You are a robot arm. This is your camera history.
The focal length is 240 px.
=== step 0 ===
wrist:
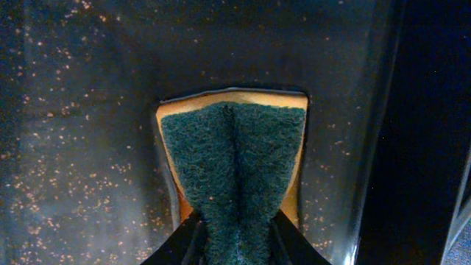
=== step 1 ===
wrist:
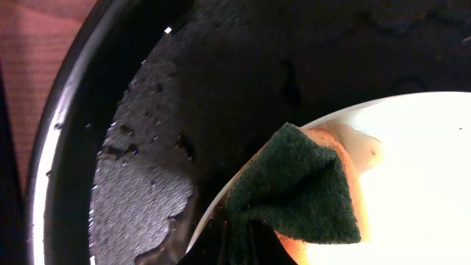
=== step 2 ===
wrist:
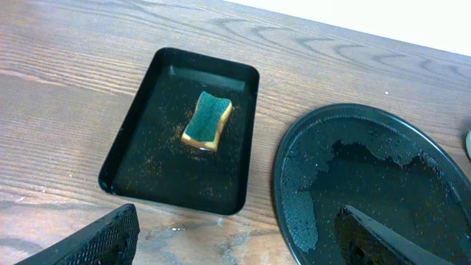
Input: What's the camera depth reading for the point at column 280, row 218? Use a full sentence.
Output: The point at column 280, row 218 lies at roughly 33.3 cm from the camera.
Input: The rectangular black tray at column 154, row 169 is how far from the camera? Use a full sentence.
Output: Along the camera's viewing axis, the rectangular black tray at column 154, row 169 is 34.2 cm out.
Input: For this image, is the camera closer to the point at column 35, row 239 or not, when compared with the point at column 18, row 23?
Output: yes
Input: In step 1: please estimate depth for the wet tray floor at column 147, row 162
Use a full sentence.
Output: Along the camera's viewing axis, the wet tray floor at column 147, row 162 is 10.4 cm out.
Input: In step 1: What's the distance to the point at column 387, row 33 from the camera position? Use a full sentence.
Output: The distance between the lens and the point at column 387, row 33 is 9.1 cm.
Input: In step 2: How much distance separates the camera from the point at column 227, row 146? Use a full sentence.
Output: The estimated depth of the point at column 227, row 146 from the camera is 38.2 cm.
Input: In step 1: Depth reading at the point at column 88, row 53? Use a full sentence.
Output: The range from the camera to the point at column 88, row 53 is 8.0 cm.
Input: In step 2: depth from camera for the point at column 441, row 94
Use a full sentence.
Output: The camera is separated from the point at column 441, row 94 by 55.3 cm.
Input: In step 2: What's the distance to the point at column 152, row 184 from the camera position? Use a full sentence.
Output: The point at column 152, row 184 appears at a camera distance of 33.1 cm.
